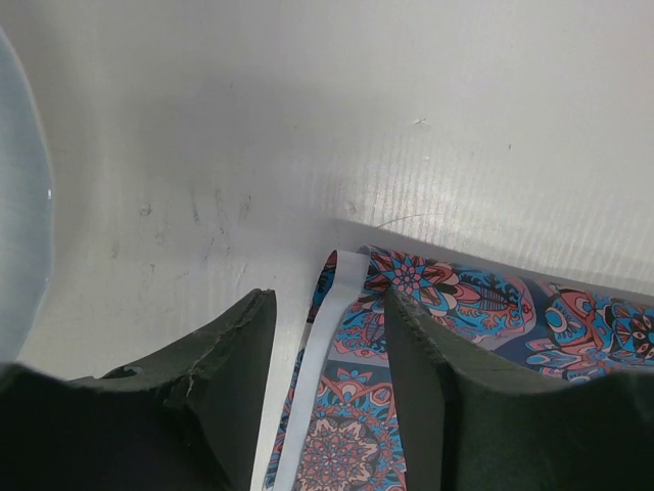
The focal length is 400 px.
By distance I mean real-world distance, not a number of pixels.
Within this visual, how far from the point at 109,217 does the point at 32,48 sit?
0.205 ft

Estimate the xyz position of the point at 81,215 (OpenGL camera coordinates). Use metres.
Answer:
(-0.098, 0.014, -0.158)

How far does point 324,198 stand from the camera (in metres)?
0.165

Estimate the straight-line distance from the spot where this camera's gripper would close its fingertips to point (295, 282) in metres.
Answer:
0.029

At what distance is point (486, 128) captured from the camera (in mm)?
161

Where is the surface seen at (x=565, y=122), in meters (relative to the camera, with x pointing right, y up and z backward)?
(0.098, 0.052, -0.163)

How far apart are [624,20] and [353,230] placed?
133mm

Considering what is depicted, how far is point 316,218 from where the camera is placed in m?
0.167

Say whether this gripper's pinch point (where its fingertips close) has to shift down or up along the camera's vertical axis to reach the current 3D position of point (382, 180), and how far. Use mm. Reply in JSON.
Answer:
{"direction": "up", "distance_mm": 46}

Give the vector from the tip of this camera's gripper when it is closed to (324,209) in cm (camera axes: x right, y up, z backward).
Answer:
(-0.1, 3.5, -1.7)

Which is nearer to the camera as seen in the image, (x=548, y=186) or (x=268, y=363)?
(x=268, y=363)

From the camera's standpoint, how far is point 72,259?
163 mm

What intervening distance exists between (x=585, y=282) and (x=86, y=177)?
22.3 cm

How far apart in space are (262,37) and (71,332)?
14.7cm

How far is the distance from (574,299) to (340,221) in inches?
4.24

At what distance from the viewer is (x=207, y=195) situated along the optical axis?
0.161 m

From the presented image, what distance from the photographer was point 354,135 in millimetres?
158

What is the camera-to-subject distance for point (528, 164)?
16.7cm

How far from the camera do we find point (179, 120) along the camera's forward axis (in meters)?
0.152

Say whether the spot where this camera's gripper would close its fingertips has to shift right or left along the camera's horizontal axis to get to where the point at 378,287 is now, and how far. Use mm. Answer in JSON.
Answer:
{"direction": "right", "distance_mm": 20}

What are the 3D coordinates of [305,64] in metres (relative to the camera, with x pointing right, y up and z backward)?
(-0.008, 0.069, -0.149)

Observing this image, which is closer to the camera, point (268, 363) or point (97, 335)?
point (268, 363)

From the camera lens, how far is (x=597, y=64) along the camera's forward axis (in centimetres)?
15.8

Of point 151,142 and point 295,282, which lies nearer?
point 151,142

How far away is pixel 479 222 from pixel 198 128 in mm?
123
